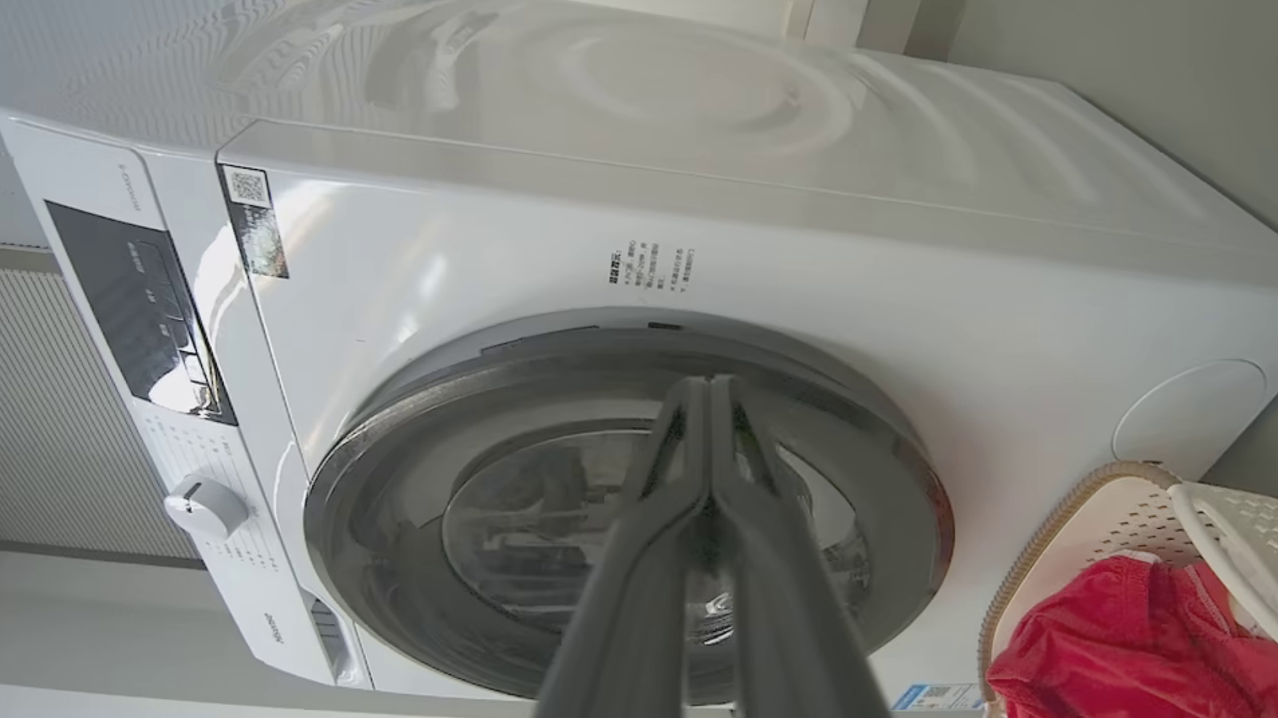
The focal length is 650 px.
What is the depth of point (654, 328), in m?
0.397
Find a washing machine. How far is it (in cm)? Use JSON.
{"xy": [437, 209], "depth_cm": 37.2}
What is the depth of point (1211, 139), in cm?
57.5
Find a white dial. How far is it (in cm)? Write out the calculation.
Position in the image: (204, 508)
Endpoints: (179, 483), (230, 534)
Size in the image = sqrt((230 - 179)^2 + (534 - 483)^2) = 72 px
Real size ≈ 5.6 cm
Depth = focal length * real size / size in the image = 650 * 5.6 / 72 = 50.6 cm
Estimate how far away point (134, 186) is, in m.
0.365
